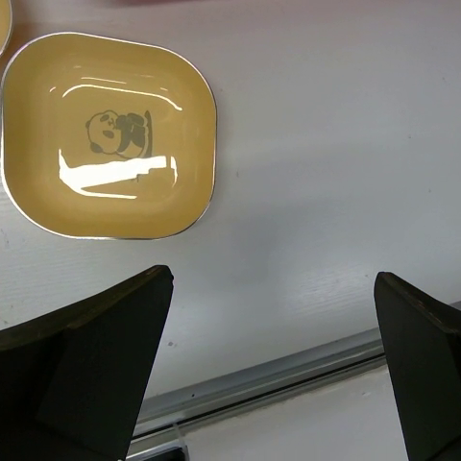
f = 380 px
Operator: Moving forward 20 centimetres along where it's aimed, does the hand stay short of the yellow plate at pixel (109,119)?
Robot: No
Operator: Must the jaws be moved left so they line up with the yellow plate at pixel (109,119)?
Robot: Yes
